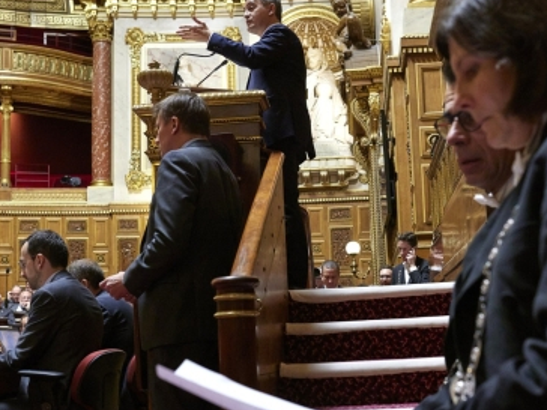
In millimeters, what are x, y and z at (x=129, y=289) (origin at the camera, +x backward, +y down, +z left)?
(-2819, 299, 507)

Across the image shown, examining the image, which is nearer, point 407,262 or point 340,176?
point 407,262

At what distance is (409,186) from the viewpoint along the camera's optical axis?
294 inches

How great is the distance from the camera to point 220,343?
2469mm

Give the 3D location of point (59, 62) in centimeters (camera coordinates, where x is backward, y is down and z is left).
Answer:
(-1885, -331, 497)

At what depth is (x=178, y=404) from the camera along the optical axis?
269 cm

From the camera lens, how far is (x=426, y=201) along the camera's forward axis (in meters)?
7.12

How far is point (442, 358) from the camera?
10.1ft

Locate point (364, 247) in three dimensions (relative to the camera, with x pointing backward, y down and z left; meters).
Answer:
(-15.08, 0.81, -1.75)

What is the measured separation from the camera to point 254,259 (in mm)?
2688

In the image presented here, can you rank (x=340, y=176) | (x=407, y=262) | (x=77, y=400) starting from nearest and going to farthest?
(x=77, y=400) → (x=407, y=262) → (x=340, y=176)

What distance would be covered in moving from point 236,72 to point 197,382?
15468mm

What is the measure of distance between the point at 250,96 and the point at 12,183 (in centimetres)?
1689

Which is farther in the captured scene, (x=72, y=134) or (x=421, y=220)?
(x=72, y=134)

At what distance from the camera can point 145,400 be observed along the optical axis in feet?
14.6

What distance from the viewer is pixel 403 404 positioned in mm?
2985

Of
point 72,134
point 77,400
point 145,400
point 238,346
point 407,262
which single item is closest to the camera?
point 238,346

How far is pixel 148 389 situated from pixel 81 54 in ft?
56.6

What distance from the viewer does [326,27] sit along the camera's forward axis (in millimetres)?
15952

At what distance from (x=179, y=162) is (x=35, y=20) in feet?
58.3

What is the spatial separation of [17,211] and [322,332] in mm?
14904

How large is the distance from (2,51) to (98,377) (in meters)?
16.2

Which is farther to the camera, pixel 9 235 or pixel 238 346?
pixel 9 235
